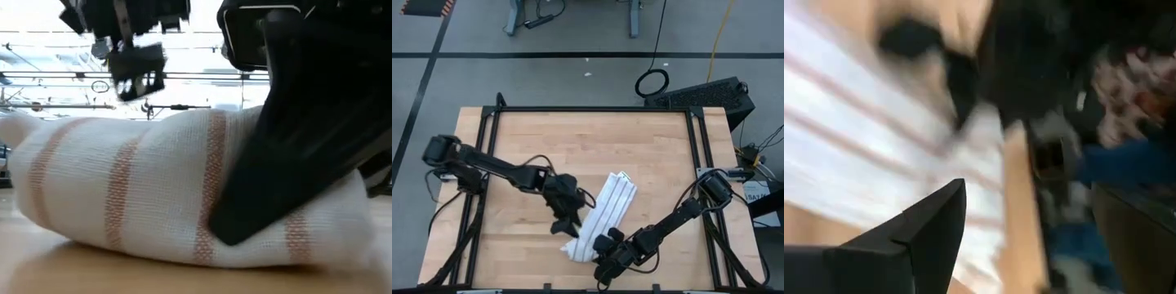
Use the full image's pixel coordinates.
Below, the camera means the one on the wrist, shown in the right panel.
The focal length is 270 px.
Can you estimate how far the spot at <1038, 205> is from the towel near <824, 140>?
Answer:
About 0.242 m.
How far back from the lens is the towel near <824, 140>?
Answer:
0.194 m, roughly.
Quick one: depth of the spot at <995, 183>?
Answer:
Roughly 0.292 m from the viewpoint.
